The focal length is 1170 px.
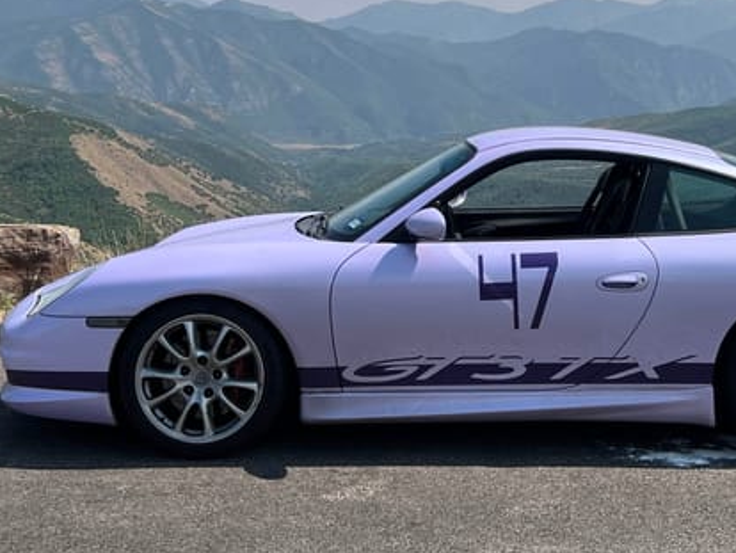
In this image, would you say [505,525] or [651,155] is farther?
[651,155]

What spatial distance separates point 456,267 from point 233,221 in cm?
174

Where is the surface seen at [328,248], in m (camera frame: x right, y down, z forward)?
(-0.17, -0.13, 5.10)

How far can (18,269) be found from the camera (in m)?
9.47

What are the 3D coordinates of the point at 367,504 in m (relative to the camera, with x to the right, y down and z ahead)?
(0.01, 0.84, 4.47)

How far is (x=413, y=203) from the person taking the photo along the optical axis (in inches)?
202

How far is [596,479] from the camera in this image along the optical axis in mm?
4662

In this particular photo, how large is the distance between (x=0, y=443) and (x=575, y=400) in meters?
2.50

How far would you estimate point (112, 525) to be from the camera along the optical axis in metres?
4.37

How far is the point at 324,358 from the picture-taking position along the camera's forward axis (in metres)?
4.95

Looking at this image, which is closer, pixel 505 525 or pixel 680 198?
pixel 505 525

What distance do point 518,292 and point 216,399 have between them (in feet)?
4.40

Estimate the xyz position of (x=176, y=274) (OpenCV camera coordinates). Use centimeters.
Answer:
(-80, -2, 508)

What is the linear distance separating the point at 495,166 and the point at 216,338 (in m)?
1.41

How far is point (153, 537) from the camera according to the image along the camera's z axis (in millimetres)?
4236

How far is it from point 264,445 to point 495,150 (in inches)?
64.4

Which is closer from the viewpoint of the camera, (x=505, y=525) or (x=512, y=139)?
(x=505, y=525)

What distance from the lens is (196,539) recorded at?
4.20 meters

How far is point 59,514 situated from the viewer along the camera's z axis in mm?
4491

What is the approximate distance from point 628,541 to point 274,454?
1.66m

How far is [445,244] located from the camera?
5022 mm
